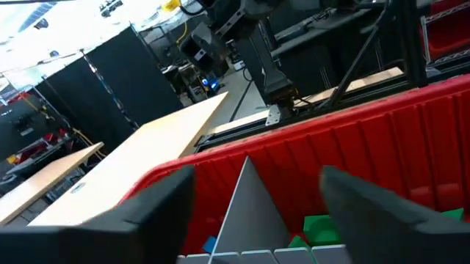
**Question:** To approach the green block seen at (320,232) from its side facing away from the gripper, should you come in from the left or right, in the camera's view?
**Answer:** right

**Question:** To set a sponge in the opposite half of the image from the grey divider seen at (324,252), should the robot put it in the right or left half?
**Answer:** left

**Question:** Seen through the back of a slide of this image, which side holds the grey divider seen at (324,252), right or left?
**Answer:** left

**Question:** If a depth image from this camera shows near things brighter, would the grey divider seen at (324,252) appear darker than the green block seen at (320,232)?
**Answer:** no

